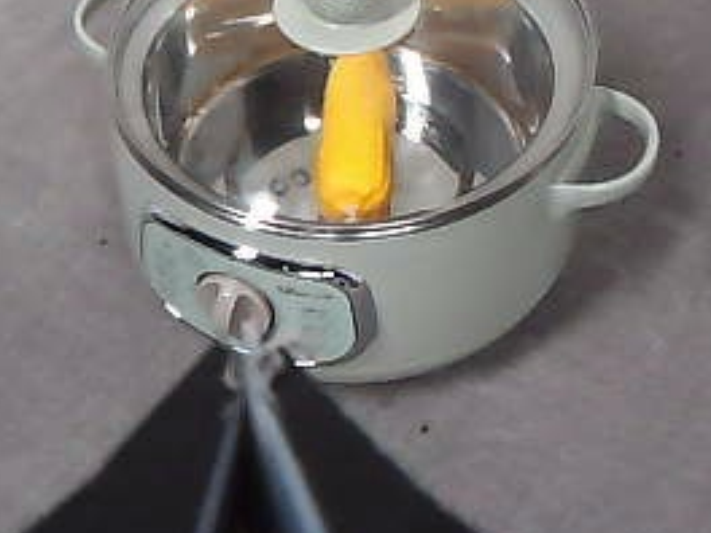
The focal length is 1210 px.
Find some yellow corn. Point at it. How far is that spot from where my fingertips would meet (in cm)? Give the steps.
Where the fingertips would meet: pixel (257, 370), depth ≈ 13.4 cm
Yellow corn: pixel (359, 111), depth ≈ 61.6 cm
Forward = object depth - fingertip depth = 61.6 - 13.4 = 48.2 cm
Right of the fingertips ≈ 5.2 cm
Down from the fingertips ≈ -3.8 cm
Total distance = √(forward² + right² + down²) = √(48.2² + 5.2² + (-3.8)²) = 48.6 cm
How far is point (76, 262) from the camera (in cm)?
68.5
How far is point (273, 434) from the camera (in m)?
0.106
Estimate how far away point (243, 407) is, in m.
0.111
